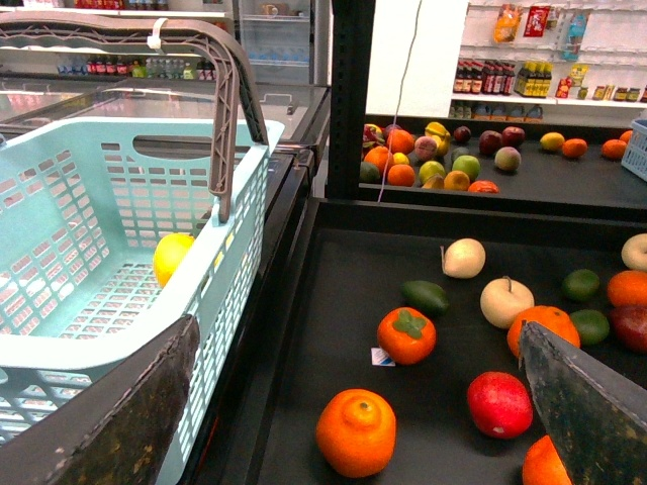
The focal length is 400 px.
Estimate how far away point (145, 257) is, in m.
0.55
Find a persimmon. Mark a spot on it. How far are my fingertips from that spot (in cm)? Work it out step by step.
Where the fingertips would meet: at (357, 331), depth ≈ 10.2 cm
Persimmon: at (405, 334), depth ≈ 58.9 cm
Ahead = object depth - fingertip depth = 58.9 - 10.2 = 48.7 cm
Right of the fingertips ≈ 11.3 cm
Down from the fingertips ≈ 10.8 cm
Total distance = sqrt(ahead^2 + right^2 + down^2) = sqrt(48.7^2 + 11.3^2 + 10.8^2) = 51.1 cm
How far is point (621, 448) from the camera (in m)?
0.07
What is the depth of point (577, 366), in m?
0.08
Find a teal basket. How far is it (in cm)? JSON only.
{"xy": [111, 253], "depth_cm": 54.1}
